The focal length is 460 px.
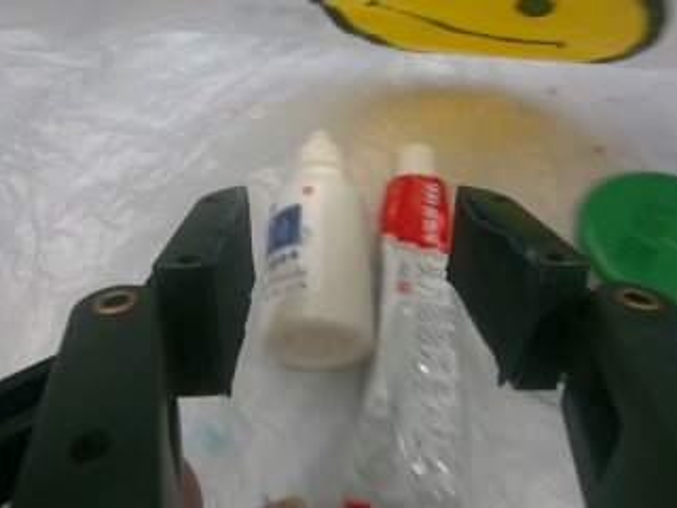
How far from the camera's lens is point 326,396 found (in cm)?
12.8

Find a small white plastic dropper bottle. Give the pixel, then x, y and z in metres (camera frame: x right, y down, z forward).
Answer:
(316, 265), at (-0.006, 0.003, 0.128)

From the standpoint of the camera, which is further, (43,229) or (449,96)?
(449,96)

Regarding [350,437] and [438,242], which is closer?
[350,437]

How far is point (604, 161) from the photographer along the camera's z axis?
0.18 meters

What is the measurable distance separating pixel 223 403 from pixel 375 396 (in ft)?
0.14

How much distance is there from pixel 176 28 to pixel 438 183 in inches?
6.53

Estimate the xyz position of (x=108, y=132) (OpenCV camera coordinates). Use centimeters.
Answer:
(-9.3, -4.9, 18.2)

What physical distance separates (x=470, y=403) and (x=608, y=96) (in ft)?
0.54

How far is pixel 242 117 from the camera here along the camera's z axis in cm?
19.3

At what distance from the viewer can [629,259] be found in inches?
3.71

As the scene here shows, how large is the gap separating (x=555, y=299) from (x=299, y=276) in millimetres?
68

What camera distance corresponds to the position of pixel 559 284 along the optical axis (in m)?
0.08

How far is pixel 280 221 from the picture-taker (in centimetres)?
14.0

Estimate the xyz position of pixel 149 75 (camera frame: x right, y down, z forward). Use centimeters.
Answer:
(-8.6, -8.1, 20.6)

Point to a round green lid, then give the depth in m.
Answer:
[675,246], 0.096 m

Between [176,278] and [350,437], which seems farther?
[350,437]

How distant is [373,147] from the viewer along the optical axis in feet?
0.61

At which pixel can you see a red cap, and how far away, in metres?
(415,210), 0.147 metres

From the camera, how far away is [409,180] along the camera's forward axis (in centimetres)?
15.3
